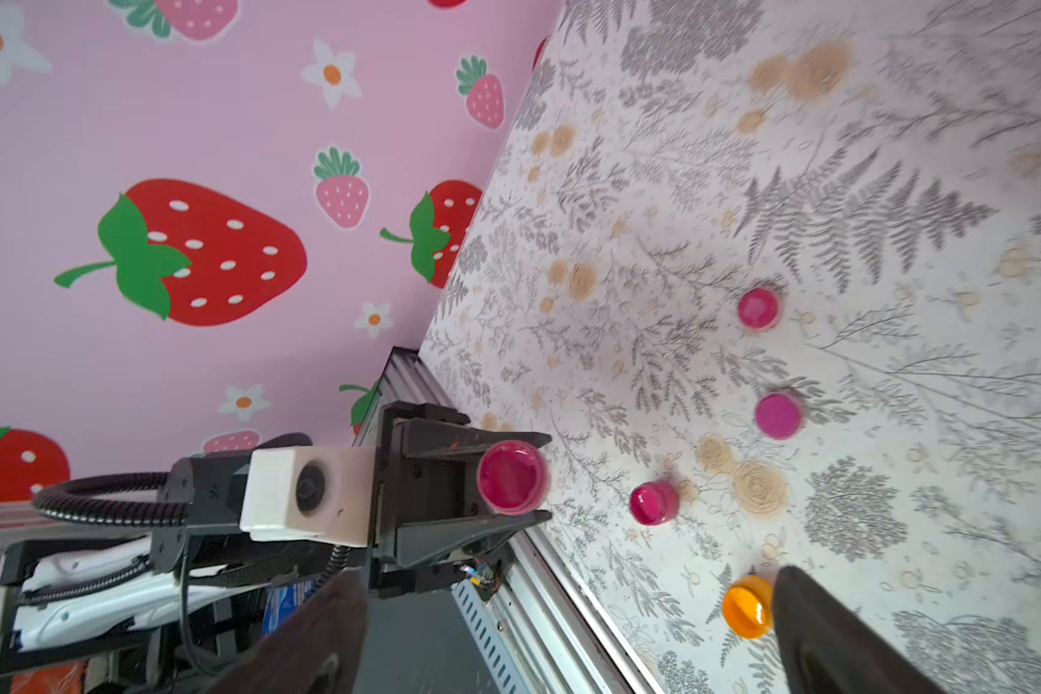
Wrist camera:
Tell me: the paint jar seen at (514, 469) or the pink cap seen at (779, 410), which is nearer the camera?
the paint jar
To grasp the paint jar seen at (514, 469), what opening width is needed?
3.4 cm
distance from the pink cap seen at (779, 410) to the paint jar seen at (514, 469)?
21.6 cm
